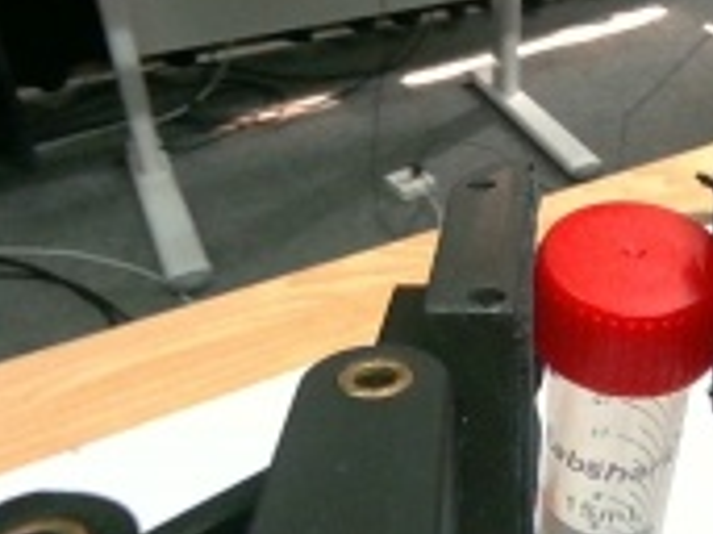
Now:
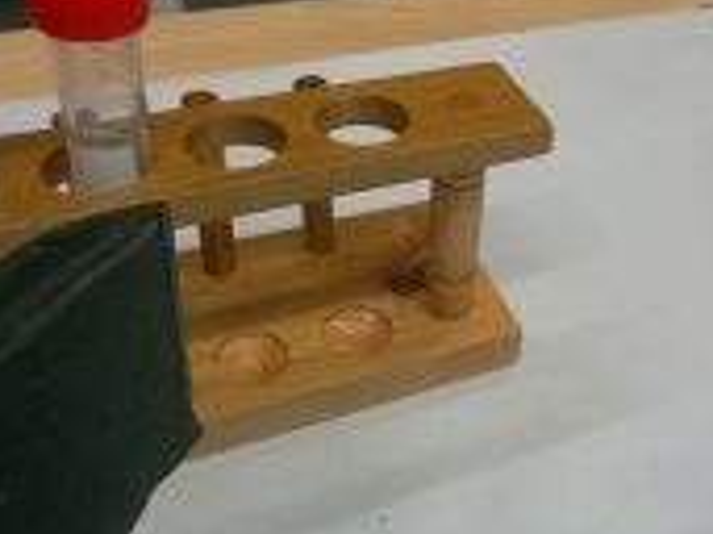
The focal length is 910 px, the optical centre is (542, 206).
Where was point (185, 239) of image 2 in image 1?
out of view
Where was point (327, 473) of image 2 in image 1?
out of view
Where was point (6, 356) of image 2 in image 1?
on the gripper
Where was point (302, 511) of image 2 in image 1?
out of view
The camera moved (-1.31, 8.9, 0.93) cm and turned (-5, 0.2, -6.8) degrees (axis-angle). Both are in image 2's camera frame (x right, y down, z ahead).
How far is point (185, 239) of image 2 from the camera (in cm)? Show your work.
In image 1: out of view, so can't triangulate
Estimated depth ≈ 29.5 cm
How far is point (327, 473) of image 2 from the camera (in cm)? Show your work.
In image 1: out of view, so can't triangulate
Estimated depth ≈ 24.0 cm
